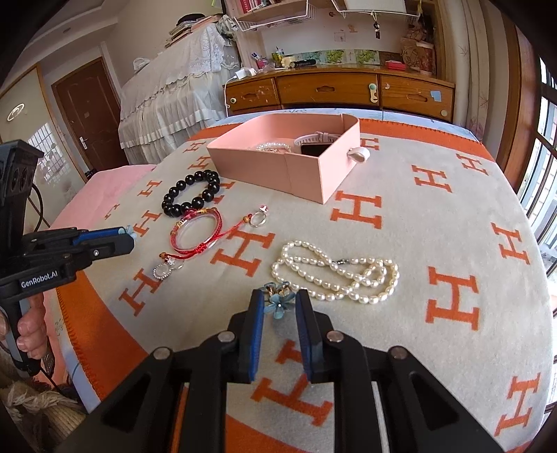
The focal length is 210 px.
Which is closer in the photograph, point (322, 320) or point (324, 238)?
point (322, 320)

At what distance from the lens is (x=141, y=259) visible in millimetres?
204

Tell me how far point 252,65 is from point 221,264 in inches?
58.36

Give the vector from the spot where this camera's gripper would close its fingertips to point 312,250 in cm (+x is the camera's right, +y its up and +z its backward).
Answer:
(2.4, 2.9, -3.5)

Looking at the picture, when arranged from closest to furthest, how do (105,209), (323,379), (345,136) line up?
1. (323,379)
2. (345,136)
3. (105,209)

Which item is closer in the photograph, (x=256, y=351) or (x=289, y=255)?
(x=256, y=351)

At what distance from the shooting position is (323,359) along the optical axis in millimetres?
71

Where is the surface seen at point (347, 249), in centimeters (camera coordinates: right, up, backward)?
(5.2, -0.7, -15.8)

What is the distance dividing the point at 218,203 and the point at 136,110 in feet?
6.510

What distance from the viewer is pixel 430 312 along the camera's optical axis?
10.9 cm

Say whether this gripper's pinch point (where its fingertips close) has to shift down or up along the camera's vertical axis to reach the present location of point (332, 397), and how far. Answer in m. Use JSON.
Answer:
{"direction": "down", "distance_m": 0.051}

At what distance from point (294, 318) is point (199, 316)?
71mm

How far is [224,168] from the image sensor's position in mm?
262

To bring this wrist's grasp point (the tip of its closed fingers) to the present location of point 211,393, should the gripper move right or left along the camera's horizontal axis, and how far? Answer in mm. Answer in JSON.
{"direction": "left", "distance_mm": 22}

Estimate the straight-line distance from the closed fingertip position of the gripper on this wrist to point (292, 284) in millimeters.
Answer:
19

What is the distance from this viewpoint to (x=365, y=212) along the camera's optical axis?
0.590ft

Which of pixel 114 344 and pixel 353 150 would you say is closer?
pixel 114 344

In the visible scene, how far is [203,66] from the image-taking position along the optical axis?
93.1cm

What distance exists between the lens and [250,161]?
0.218 meters

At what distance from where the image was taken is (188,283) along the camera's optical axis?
0.169 meters

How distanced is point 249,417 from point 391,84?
1033 mm

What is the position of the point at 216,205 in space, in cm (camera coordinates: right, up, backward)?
(-7.2, 4.0, -23.5)

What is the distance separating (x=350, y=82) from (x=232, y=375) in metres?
1.026

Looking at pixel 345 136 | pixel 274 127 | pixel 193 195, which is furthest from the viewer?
pixel 274 127

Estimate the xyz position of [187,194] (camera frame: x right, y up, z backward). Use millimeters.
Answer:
(-128, 63, -272)

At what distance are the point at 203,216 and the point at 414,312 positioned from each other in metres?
0.220

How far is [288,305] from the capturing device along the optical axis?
0.419 feet
